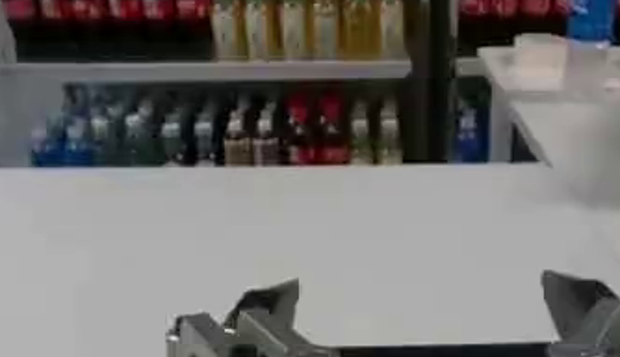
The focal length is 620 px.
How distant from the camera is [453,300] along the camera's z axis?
45.4 cm

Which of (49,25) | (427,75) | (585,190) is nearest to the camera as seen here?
(585,190)

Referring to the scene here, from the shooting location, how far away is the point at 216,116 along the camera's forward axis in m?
1.541

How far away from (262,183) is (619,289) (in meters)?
0.368

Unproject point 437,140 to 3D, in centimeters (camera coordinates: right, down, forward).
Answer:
(28.0, -8.3, 132.2)

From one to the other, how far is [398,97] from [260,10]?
1.338 ft

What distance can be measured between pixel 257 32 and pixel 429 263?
0.979 meters

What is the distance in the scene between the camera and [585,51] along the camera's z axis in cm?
83.3

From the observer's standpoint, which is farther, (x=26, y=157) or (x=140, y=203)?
(x=26, y=157)

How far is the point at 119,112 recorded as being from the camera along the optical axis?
1541 mm

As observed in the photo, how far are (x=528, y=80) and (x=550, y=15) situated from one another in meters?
0.429

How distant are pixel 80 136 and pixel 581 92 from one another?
3.675 feet

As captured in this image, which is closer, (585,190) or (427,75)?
(585,190)

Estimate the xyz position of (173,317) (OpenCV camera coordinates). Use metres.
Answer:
(-0.095, 0.099, 0.465)

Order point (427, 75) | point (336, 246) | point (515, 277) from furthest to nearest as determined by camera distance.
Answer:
point (427, 75) → point (336, 246) → point (515, 277)

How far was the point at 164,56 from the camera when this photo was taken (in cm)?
141.3

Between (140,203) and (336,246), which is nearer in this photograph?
(336,246)

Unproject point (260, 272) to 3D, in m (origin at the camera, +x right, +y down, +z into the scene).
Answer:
(-0.037, 0.075, 0.510)

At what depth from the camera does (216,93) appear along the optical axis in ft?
5.392

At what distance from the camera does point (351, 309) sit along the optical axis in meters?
0.455

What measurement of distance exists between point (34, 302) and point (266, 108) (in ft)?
3.527

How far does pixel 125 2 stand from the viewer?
1375 mm

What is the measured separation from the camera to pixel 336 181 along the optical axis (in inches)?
25.96
